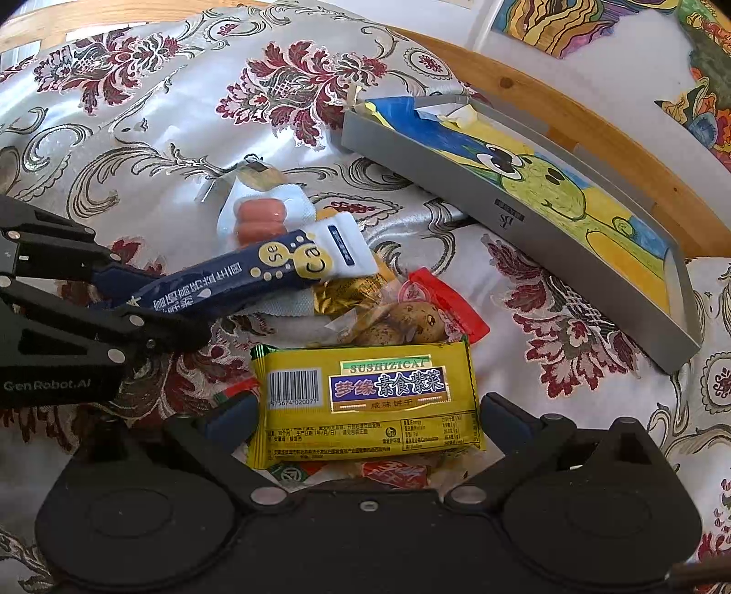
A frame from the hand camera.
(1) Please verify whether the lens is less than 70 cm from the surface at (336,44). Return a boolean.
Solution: true
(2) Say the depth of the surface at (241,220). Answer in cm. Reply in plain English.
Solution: Depth: 20.0 cm.
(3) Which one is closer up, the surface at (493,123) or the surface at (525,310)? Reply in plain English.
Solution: The surface at (525,310), I think.
